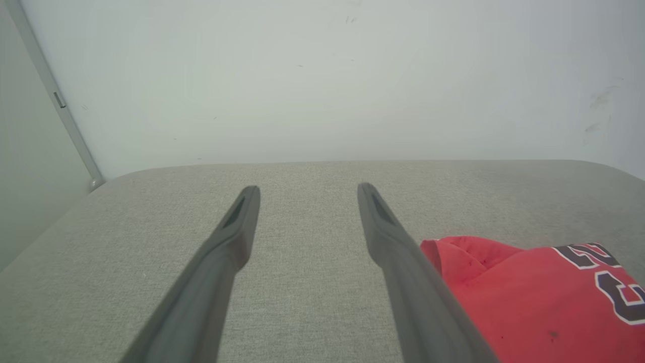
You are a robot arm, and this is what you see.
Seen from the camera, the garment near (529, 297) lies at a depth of 0.19 m.
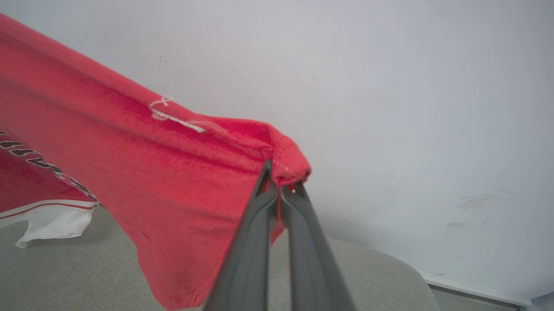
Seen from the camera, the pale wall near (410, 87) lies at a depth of 0.36 m.
